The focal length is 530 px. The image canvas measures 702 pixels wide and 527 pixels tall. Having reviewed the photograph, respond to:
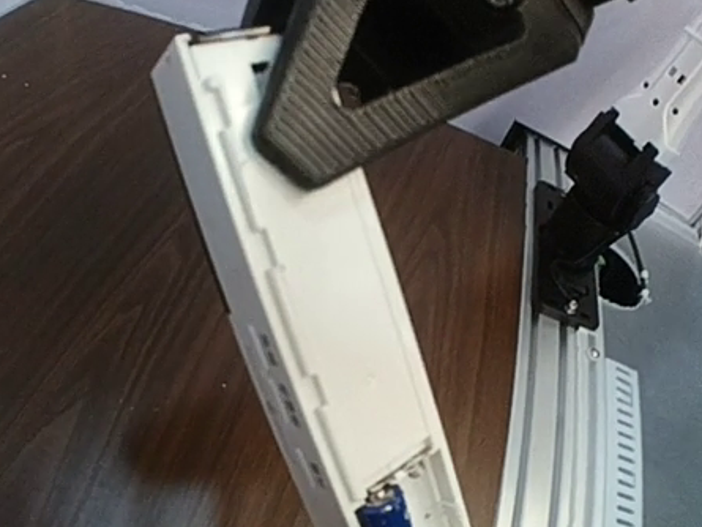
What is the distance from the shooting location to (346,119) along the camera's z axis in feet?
0.296

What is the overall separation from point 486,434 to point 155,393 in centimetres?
22.5

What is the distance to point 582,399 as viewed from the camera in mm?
394

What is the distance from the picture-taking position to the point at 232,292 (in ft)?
0.320

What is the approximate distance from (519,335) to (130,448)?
310 millimetres

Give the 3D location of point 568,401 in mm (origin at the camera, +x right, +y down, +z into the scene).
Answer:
(175, 109, 391)

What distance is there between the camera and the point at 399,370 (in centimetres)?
10.2

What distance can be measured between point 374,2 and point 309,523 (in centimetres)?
26.7

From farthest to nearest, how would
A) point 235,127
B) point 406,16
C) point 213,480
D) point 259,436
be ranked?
1. point 259,436
2. point 213,480
3. point 406,16
4. point 235,127

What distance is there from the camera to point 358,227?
99 millimetres

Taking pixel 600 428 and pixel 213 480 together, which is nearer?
pixel 213 480

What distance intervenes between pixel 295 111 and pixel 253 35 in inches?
0.73

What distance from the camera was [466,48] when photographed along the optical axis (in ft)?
0.384

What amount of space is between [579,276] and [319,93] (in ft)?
1.478

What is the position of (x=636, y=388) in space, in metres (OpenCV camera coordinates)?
(0.256, 0.110, 0.419)

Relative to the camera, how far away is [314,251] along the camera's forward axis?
0.093m

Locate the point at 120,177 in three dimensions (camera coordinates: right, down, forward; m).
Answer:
(-0.193, -0.073, 0.414)

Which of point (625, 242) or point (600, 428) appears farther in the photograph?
point (625, 242)

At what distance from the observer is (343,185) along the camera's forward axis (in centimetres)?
9.7

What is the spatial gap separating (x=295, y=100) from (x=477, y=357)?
342mm

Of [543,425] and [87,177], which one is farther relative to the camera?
[87,177]

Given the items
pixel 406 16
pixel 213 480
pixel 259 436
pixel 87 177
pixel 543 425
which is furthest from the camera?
pixel 87 177

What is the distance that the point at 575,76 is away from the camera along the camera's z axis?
60.4 cm
